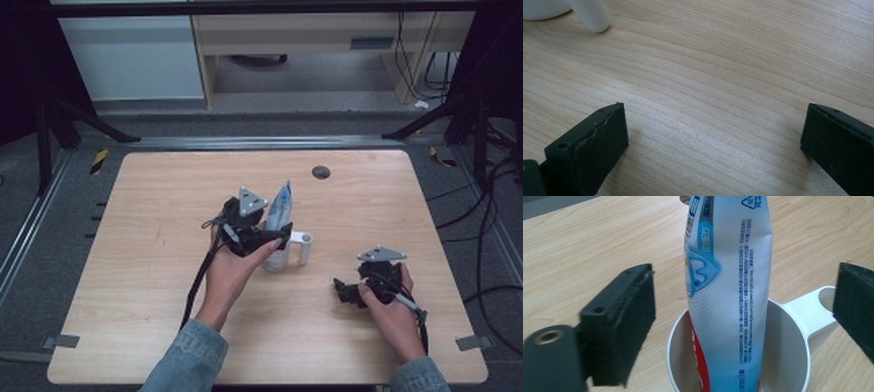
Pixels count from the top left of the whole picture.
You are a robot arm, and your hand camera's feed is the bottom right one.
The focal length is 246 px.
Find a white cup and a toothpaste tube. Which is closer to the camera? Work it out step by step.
White cup: pixel (795, 353), depth ≈ 14.2 cm
Toothpaste tube: pixel (730, 268), depth ≈ 11.6 cm
Comparison: 11.6 < 14.2
Answer: toothpaste tube
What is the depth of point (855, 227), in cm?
35.4
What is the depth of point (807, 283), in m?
0.284
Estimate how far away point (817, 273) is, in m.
0.294
